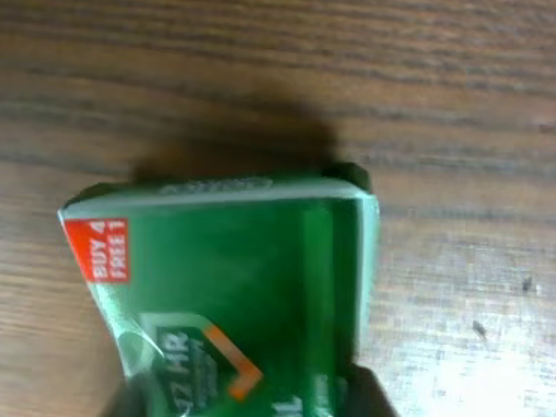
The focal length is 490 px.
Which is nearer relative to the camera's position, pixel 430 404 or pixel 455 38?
pixel 455 38

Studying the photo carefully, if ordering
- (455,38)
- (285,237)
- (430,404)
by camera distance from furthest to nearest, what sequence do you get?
(430,404) > (455,38) > (285,237)

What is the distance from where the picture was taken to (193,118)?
10.4cm

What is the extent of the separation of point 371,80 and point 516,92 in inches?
1.10

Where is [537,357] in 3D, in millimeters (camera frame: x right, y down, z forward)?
(59, 34, 117)

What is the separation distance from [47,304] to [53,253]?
14mm

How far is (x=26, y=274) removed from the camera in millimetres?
114

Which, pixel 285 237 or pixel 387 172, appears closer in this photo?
pixel 285 237

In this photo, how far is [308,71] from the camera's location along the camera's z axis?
0.101 metres

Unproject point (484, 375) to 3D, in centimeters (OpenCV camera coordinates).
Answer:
(4.8, 3.9, 11.9)

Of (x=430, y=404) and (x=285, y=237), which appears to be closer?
(x=285, y=237)

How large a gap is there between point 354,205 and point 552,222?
2.21 inches

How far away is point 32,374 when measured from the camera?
122 mm

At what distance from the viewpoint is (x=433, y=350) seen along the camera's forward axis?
0.386 ft

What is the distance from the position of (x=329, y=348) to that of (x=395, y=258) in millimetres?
38

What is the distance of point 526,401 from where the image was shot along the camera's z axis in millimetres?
121

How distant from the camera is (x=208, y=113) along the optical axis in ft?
0.340

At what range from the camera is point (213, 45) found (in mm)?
100

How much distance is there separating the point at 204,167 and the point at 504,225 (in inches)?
2.56

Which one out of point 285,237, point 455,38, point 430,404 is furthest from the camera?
point 430,404

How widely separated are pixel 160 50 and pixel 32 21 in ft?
0.093

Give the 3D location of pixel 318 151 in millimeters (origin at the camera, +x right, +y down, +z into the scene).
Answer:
(8, -12, 105)

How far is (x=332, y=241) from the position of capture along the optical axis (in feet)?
0.250
